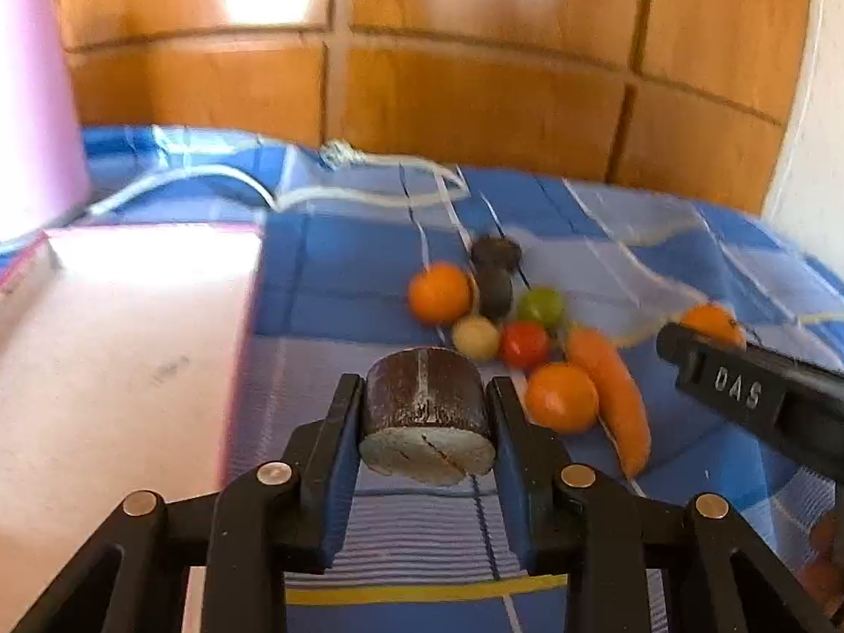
Tell me how wide the dark brown cut-faced cylinder is.
[a] 3 cm
[b] 4 cm
Answer: [a]
